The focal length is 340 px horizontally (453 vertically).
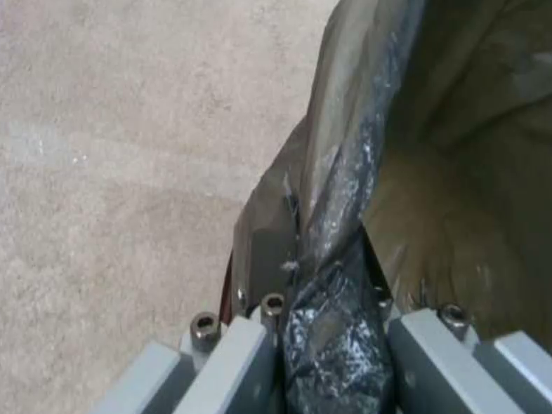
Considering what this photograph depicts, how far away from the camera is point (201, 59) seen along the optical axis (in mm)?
540

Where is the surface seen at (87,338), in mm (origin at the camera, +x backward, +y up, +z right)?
(-339, -102, -194)

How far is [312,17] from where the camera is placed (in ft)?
2.18

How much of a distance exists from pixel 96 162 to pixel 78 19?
0.643 feet

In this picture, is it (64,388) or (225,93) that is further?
(225,93)

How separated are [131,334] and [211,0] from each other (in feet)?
1.46

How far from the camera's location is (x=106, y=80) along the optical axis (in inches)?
18.45

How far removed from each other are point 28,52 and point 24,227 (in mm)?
205

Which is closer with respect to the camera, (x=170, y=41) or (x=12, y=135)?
(x=12, y=135)

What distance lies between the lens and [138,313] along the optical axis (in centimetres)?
36.5

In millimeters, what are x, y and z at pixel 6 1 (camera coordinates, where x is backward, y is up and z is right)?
(-469, 221, -384)

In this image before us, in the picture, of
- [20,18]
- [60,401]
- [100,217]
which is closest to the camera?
[60,401]

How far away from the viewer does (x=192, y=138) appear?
1.563 ft

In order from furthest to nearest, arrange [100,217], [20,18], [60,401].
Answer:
1. [20,18]
2. [100,217]
3. [60,401]

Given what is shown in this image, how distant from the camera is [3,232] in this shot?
0.35 meters

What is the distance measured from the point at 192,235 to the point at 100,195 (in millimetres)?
116

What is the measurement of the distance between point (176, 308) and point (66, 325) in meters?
0.11

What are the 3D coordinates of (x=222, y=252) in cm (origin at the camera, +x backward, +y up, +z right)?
(-42.5, -4.2, -6.8)

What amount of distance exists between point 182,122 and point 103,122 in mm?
103

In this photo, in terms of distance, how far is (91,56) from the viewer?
47.6 centimetres

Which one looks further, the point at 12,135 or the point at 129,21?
the point at 129,21

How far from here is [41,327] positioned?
1.079 ft

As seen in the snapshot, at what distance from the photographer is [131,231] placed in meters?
0.40
